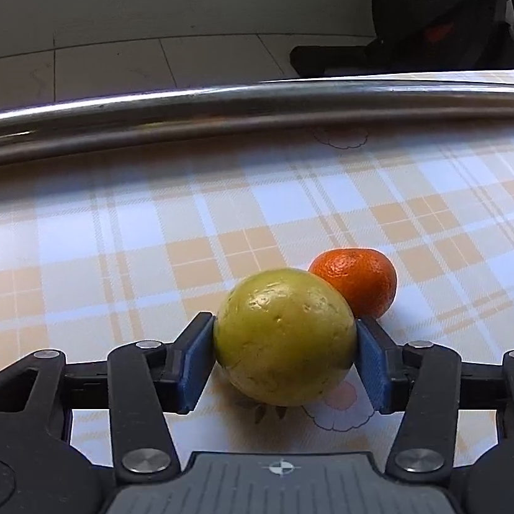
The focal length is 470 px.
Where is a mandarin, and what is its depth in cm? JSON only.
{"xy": [357, 280], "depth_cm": 17.0}
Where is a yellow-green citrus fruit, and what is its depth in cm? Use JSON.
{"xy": [284, 333], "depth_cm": 12.5}
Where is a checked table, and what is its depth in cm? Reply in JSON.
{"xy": [43, 241], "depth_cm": 18.5}
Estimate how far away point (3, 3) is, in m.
0.937
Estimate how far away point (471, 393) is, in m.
0.092
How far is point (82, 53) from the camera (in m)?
1.107
